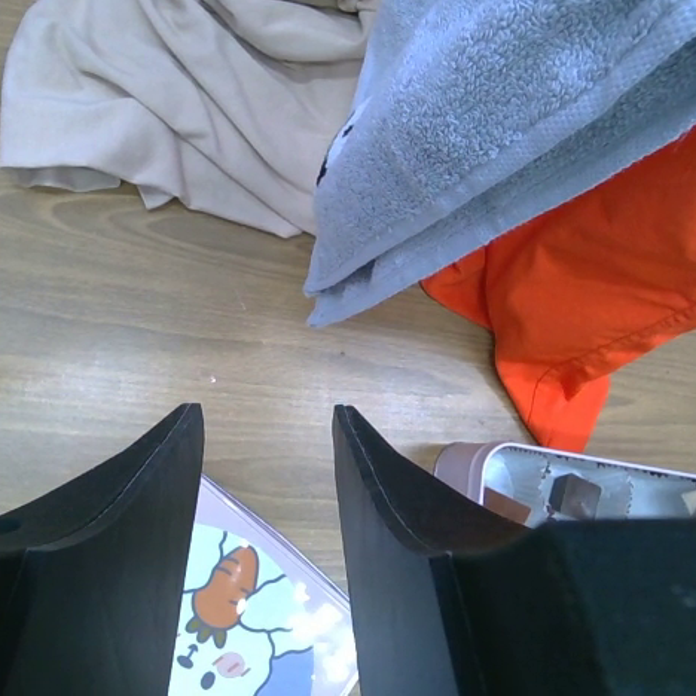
Q: Along the gripper's pointing direction, how far is the fingertip plane from the grey towel seen at (506, 94)? Round it.
A: About 0.04 metres, forward only.
Q: Which way should the end effector shift to line up with the grey towel seen at (506, 94), left or right?
A: Right, no doubt.
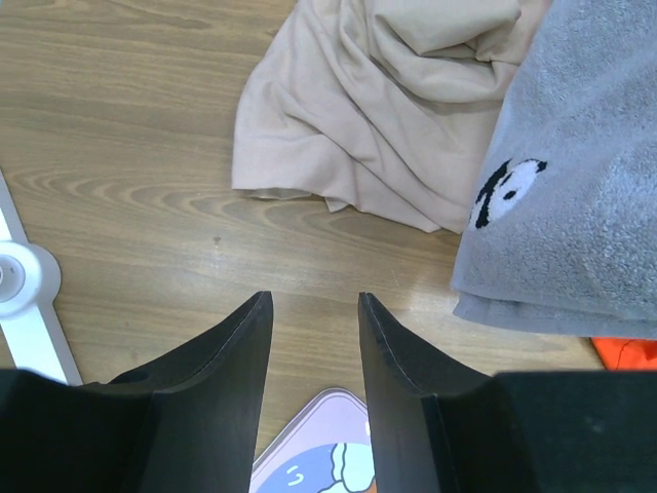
Q: Along the gripper's pointing direction, how far is the fingertip plane from the beige cloth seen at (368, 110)? Round it.
A: About 0.22 metres, forward only.
Q: Which way should the end effector shift to line up with the grey towel seen at (557, 256), left or right?
A: Right, no doubt.
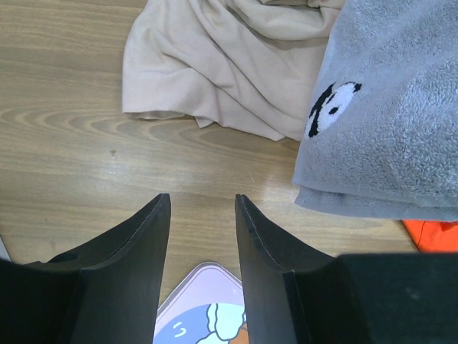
Q: Along the gripper's pointing direction, how far is the fingertip plane from the beige cloth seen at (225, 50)? Round it.
A: About 0.22 metres, forward only.
Q: Which way should the end effector shift to line up with the beige cloth, left or right?
A: Right, no doubt.
